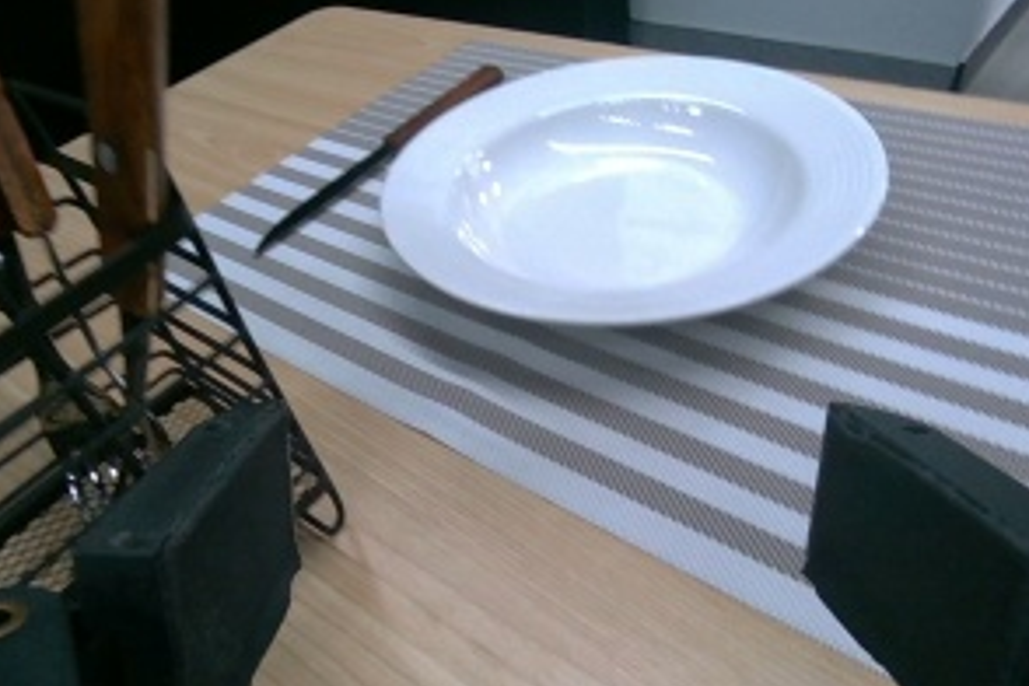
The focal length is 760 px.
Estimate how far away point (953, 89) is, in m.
1.510
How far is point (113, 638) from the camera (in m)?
0.066
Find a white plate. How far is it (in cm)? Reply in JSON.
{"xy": [638, 187], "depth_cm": 36.5}
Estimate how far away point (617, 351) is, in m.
0.300
